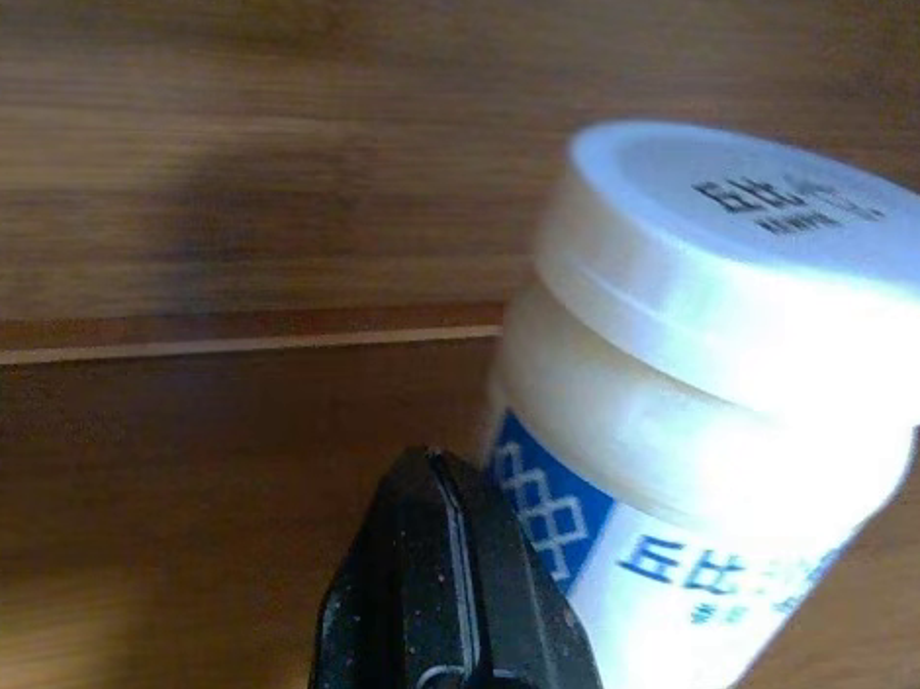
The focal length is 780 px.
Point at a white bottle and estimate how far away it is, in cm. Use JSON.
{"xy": [736, 331], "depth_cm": 7.6}
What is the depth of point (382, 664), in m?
0.070
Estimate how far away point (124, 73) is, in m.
0.180
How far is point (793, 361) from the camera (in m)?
0.076
